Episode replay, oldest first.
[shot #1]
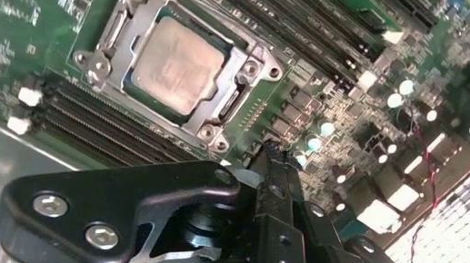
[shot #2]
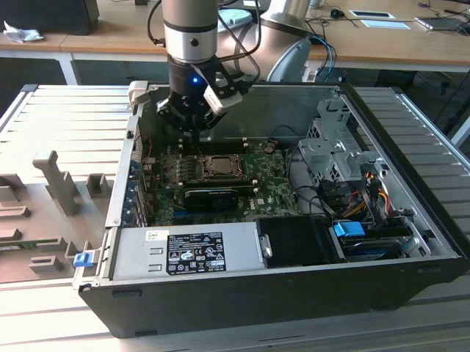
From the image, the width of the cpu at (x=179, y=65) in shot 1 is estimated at 0.044 metres.
